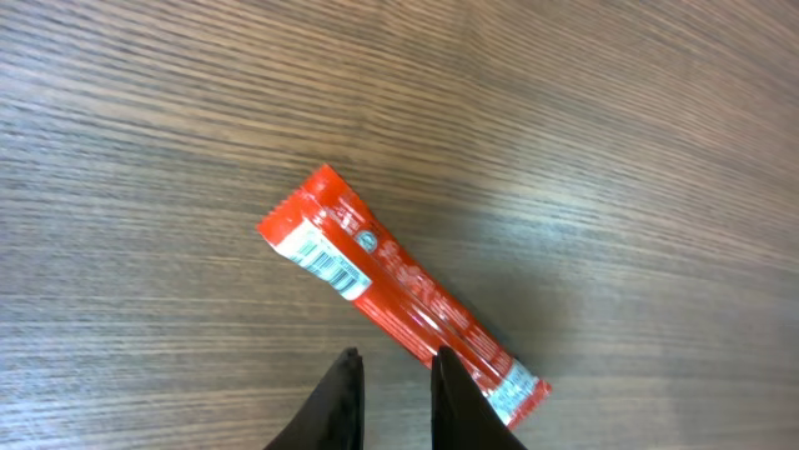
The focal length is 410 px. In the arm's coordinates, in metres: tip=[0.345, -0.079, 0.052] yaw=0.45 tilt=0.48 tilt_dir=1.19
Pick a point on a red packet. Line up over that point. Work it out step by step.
Red packet: pixel (322, 230)
Going straight down, the gripper lands at: (340, 296)
Error right in the picture: about -0.007 m
Error up in the picture: about 0.025 m
Picture right, in the arm's axes = (cos(yaw), sin(yaw)) = (cos(0.45), sin(0.45)) = (0.900, 0.435)
Picture up, in the arm's axes = (-sin(yaw), cos(yaw)) = (-0.435, 0.900)
Move = error right * picture right + error up * picture up = -0.007 * (0.900, 0.435) + 0.025 * (-0.435, 0.900) = (-0.017, 0.019) m
Target = tip + move = (0.345, -0.079) + (-0.017, 0.019) = (0.328, -0.060) m
Distance to move = sqrt((-0.017)^2 + 0.019^2) = 0.025 m
Lined up before moving (within 0.02 m)? 0.025 >= 0.02, so no
